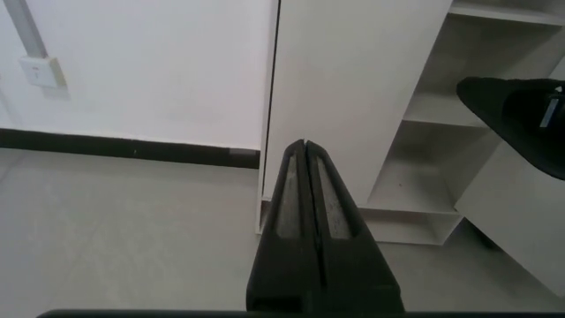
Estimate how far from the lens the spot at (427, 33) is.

37.1 cm

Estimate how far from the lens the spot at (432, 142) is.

69.7 cm

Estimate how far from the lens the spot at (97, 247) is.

56.6 cm

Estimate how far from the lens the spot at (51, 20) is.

56.6 cm

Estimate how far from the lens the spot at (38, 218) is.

59.8 cm

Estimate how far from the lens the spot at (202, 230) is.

62.0 cm

